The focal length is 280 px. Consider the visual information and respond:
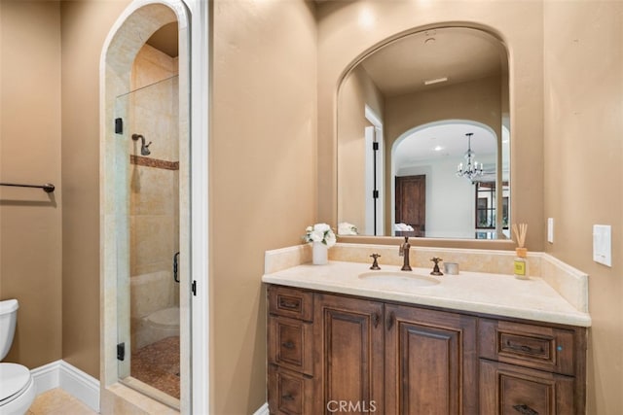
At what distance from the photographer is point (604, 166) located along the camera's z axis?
2.73 ft

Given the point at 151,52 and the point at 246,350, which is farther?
the point at 151,52

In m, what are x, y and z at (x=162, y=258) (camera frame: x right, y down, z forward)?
(-1.23, 0.42, 2.30)

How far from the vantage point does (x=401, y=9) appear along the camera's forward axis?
1.87 meters

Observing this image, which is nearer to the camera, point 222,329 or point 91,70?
point 222,329

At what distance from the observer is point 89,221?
187 cm

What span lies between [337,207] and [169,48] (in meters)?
2.20

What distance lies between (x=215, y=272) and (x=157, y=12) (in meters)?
1.51

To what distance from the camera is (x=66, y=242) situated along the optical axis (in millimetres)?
2012

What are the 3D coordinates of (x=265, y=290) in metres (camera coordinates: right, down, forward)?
(-0.27, 0.48, 1.61)

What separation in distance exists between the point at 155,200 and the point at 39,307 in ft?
3.36

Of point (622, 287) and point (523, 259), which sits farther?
point (523, 259)

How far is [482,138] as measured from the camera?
1.72 m

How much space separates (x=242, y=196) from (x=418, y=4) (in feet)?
5.49

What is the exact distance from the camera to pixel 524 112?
1551mm

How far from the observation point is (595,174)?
0.89 m

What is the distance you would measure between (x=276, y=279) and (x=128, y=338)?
3.87 feet

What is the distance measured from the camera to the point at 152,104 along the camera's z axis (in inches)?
88.5

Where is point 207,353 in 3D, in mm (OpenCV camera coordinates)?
(-484, 682, 1312)

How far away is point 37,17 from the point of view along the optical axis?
195cm

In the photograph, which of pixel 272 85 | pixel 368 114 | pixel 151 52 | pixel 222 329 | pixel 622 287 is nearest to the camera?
pixel 622 287

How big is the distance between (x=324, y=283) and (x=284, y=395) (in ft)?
2.27

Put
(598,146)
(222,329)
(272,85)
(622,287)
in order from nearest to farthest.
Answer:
(622,287), (598,146), (222,329), (272,85)
